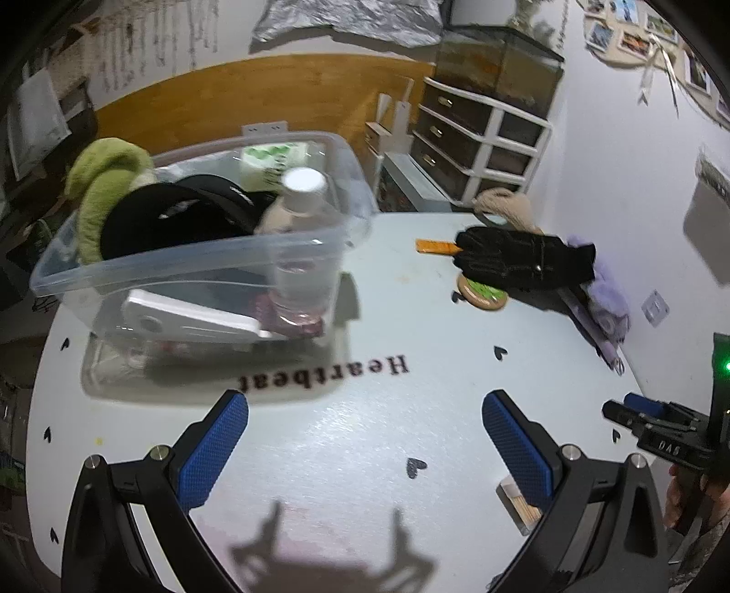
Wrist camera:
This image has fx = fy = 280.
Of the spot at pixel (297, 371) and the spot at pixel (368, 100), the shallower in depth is the spot at pixel (297, 371).
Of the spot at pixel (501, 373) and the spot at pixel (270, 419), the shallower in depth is the spot at pixel (270, 419).
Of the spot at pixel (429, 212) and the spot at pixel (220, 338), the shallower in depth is the spot at pixel (220, 338).
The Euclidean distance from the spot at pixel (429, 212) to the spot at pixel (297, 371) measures 49.4 cm.
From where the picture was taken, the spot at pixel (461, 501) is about 25.2 cm away.
